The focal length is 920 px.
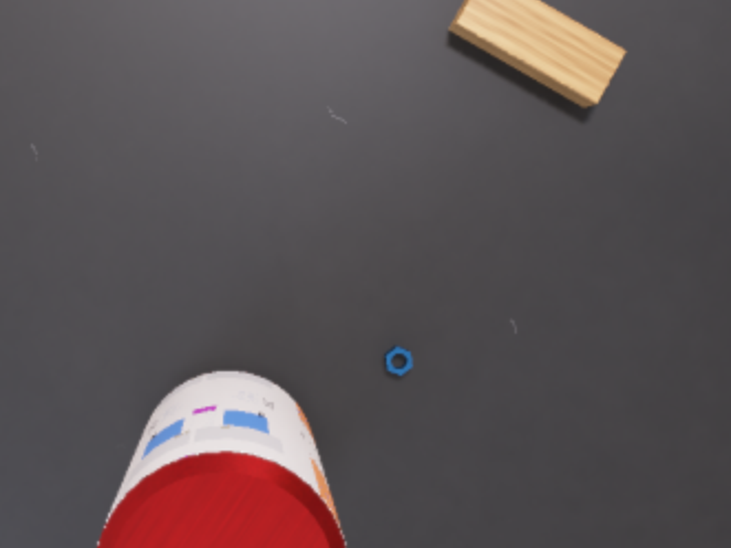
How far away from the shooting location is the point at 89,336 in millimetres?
342

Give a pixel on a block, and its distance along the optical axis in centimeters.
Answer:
(537, 40), 34.2 centimeters

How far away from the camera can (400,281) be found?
356 mm

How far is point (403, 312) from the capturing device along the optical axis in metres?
0.36

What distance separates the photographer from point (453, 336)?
14.21 inches

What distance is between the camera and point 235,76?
342 millimetres

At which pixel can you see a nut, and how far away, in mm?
(407, 361), 354 mm

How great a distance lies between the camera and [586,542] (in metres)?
0.38

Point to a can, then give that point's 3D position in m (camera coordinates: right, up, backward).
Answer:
(221, 544), at (-0.037, -0.068, -0.231)
